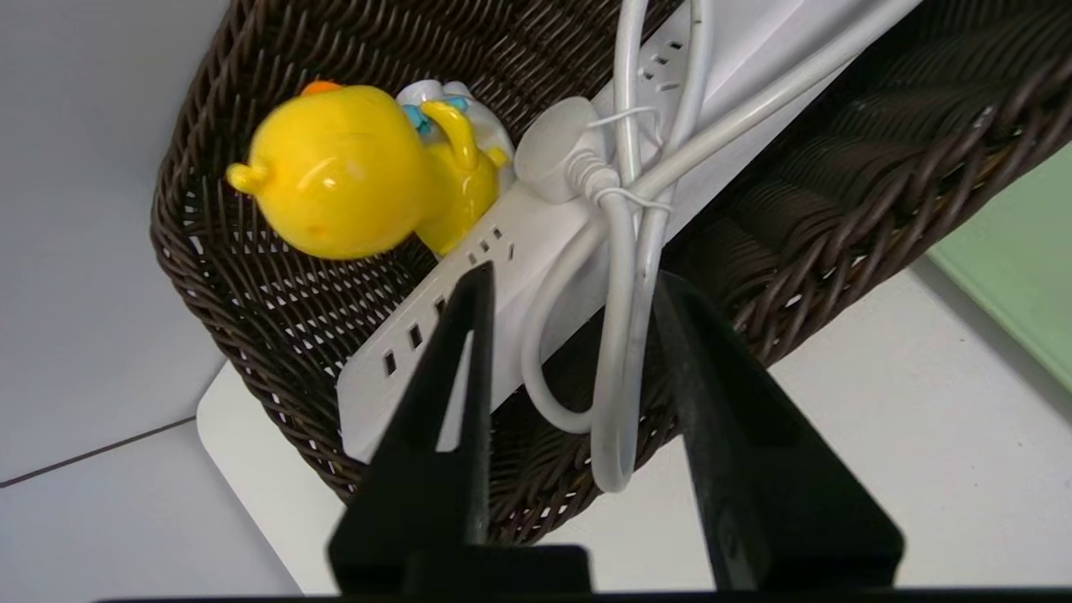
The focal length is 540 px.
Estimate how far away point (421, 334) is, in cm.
18.7
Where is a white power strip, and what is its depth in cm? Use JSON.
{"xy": [536, 234], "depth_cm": 16.7}
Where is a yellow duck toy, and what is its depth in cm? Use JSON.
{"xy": [351, 171], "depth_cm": 15.7}
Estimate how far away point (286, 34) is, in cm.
19.1
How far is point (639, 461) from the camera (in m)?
0.147
